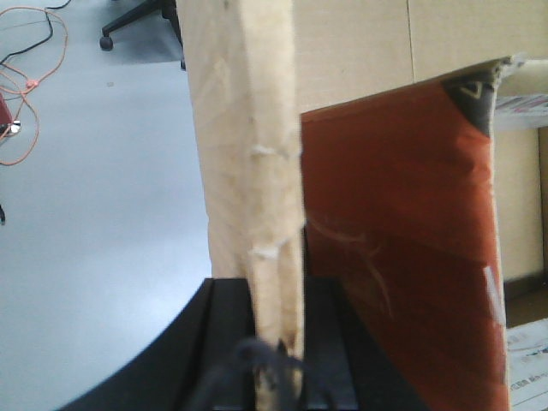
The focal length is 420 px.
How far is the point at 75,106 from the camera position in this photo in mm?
1141

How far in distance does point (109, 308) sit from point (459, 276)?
1170mm

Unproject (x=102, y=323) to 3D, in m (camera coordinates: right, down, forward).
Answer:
(-0.438, 0.371, 1.154)

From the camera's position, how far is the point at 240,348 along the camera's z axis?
0.282 feet

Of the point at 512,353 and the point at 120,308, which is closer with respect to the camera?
the point at 512,353

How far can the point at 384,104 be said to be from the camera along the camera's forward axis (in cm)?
16.5

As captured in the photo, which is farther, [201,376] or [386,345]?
[386,345]

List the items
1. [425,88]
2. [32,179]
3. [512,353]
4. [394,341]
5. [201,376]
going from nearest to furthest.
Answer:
1. [201,376]
2. [425,88]
3. [394,341]
4. [512,353]
5. [32,179]

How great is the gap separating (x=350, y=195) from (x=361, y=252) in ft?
0.09

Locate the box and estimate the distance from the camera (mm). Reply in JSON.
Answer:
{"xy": [243, 170], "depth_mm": 98}

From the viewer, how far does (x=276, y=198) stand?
0.09 meters

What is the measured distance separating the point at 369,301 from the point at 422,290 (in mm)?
53

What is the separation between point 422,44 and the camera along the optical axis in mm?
298

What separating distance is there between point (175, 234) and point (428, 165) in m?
1.13

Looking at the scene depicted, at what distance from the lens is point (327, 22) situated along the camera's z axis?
0.926ft

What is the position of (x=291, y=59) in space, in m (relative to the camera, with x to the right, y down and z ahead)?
(0.005, -0.025, 0.084)

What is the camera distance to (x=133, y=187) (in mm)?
1163

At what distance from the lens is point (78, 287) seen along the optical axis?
1139 millimetres
